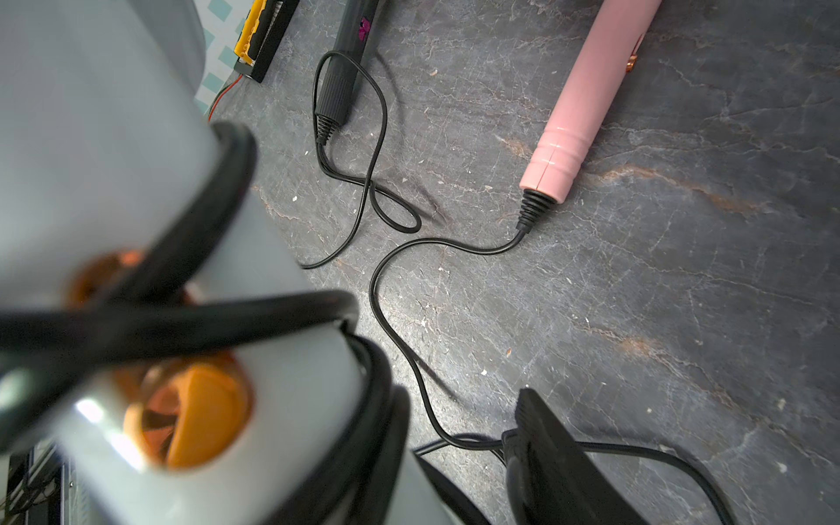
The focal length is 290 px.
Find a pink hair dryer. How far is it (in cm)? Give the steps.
Location: (605, 61)
Endpoints: (566, 82), (610, 103)
Size in the image = √((610 - 566)² + (103 - 82)²) = 49 px
Physical size ≈ 3.3 cm
Distance = focal length × physical size / size in the image = 290 × 3.3 / 49 = 19.5 cm
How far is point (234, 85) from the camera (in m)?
0.518
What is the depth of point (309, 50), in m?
0.429
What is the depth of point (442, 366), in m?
0.251
